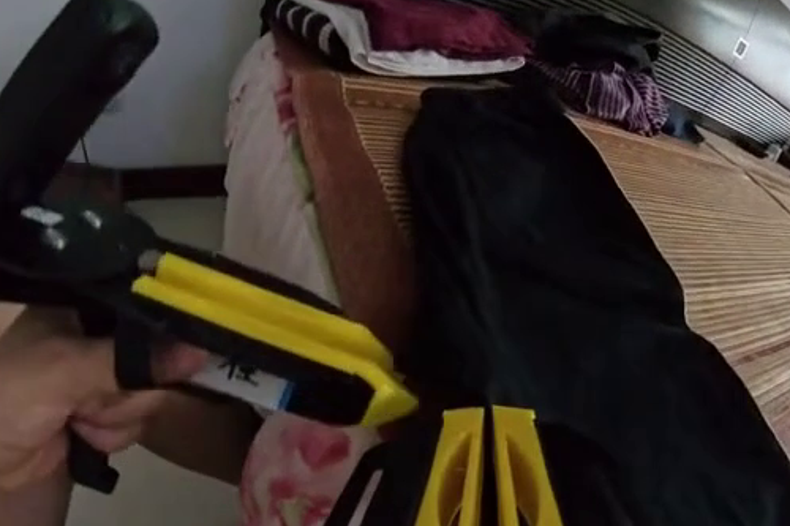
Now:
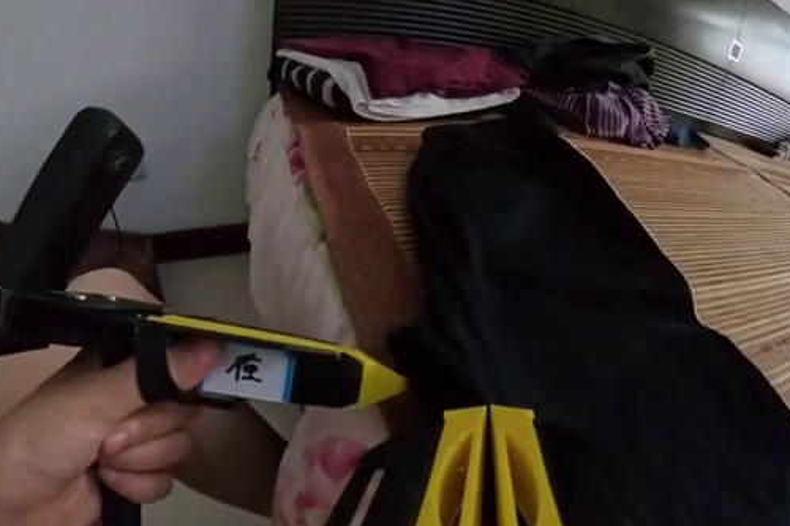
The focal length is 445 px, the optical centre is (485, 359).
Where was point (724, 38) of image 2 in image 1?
[731, 34]
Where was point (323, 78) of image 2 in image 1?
[321, 22]
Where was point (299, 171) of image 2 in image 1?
[288, 120]
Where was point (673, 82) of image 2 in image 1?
[674, 70]
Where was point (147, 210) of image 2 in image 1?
[118, 143]
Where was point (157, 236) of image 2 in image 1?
[127, 171]
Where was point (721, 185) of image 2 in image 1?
[713, 183]
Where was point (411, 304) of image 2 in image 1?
[404, 281]
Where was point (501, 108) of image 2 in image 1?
[504, 76]
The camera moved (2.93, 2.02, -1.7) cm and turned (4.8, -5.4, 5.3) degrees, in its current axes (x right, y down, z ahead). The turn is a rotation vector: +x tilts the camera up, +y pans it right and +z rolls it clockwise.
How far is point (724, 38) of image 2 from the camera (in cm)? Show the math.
In image 1: (731, 34)
Lens distortion: too large to triangulate
Estimated depth ~ 141.8 cm
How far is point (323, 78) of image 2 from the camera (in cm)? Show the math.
In image 1: (321, 22)
Lens distortion: too large to triangulate
Estimated depth ~ 71.6 cm
